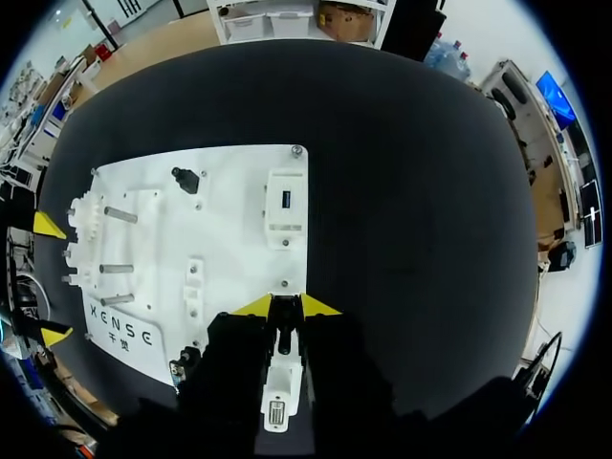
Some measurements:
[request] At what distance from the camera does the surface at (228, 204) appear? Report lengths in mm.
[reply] Roughly 161 mm
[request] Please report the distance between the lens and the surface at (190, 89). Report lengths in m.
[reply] Roughly 0.194 m
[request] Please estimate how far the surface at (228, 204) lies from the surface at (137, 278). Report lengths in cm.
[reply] Roughly 12.2 cm
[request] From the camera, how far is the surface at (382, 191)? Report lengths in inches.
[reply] Roughly 6.5 in
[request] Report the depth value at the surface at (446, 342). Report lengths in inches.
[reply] Roughly 5.5 in
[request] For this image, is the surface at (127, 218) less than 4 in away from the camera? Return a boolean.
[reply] False
